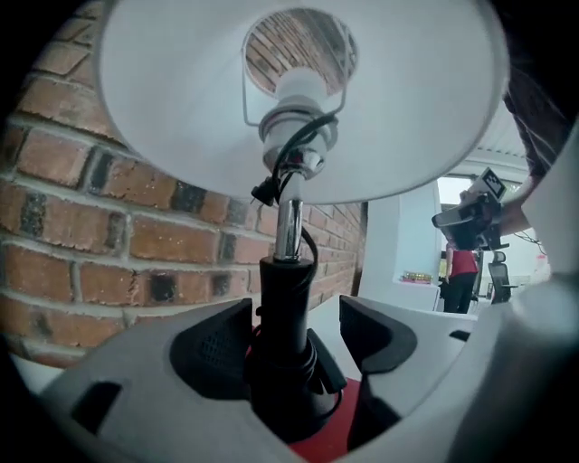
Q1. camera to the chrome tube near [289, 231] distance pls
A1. 7.1 cm.

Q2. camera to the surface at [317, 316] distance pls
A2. 36.7 cm.

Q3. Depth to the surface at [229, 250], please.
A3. 19.8 cm.

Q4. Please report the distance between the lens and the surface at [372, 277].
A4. 93.9 cm.

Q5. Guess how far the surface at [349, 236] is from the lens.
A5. 81.0 cm.

